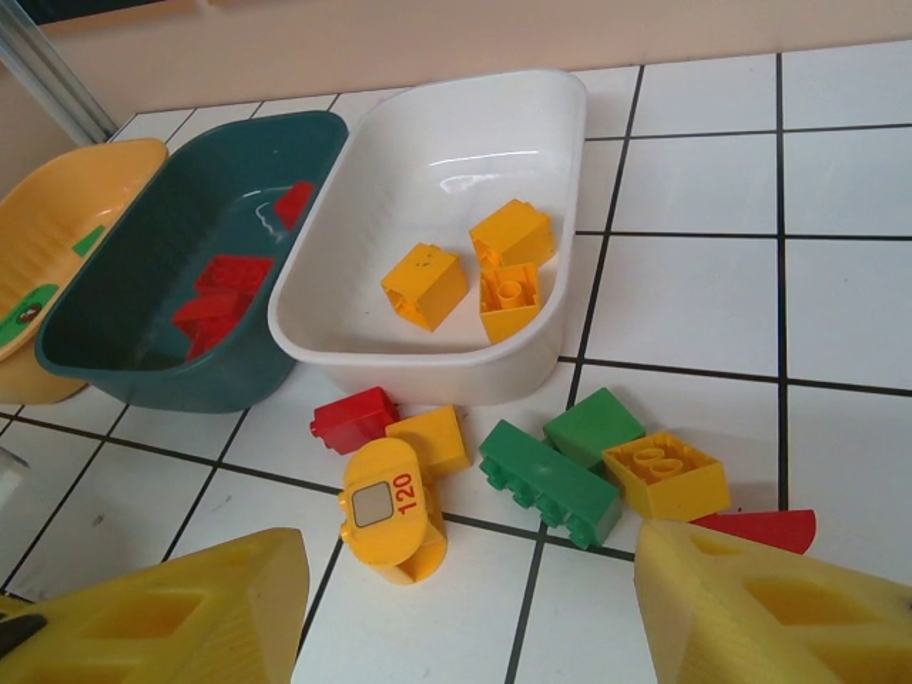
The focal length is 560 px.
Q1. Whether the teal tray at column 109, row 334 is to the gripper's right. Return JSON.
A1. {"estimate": false}

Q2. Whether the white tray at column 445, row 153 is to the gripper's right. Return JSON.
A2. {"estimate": false}

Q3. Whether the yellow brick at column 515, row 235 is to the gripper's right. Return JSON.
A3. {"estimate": true}

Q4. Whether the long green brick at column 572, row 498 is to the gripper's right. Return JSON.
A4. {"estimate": true}

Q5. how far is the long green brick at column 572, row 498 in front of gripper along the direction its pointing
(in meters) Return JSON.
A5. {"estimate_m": 0.116}

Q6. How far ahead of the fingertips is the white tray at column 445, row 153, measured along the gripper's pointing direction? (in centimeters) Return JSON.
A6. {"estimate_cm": 39.0}

